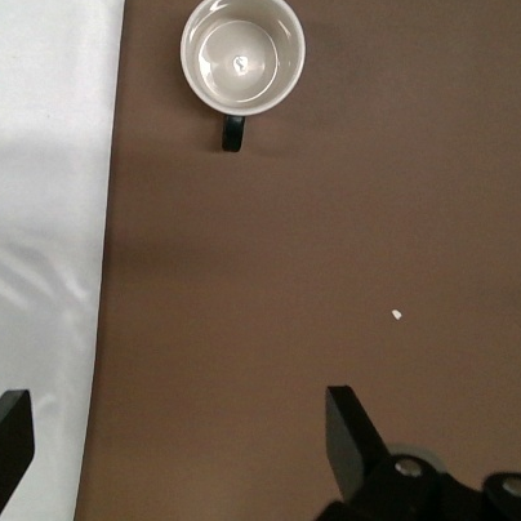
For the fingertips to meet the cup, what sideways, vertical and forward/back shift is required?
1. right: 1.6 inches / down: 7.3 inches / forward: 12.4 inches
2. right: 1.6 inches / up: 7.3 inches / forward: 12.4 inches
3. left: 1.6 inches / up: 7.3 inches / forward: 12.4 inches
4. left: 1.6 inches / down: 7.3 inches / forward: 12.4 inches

2

